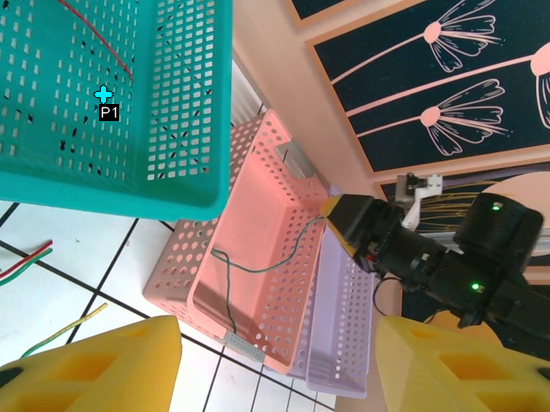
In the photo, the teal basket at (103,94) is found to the left of the gripper.
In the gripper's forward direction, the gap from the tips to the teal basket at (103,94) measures 0.29 m.
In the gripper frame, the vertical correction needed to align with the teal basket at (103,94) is 0.02 m up.
